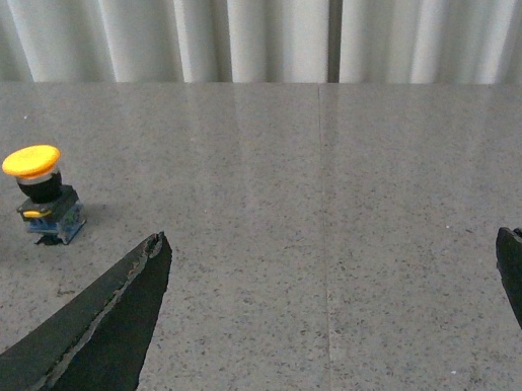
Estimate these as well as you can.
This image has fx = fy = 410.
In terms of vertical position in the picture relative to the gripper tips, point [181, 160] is further up.
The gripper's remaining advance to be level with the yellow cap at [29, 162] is 0.180 meters.
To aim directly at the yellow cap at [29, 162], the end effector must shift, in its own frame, down.
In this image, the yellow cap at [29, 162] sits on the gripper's left.
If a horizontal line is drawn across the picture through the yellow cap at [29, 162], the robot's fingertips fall below it.
